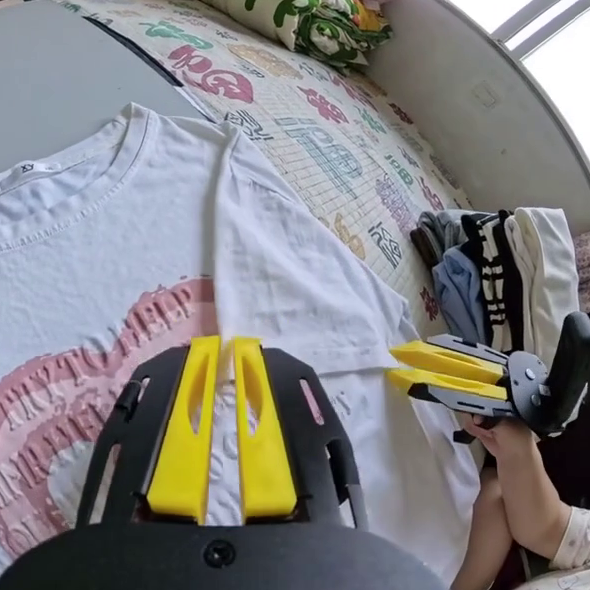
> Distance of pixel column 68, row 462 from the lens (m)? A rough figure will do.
About 0.15 m.
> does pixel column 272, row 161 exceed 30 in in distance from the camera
No.
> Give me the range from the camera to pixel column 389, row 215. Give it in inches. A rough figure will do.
About 26 in.
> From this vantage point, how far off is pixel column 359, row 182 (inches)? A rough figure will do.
About 26 in.
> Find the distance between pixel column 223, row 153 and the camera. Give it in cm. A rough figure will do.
About 39 cm.
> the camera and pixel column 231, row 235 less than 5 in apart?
No.
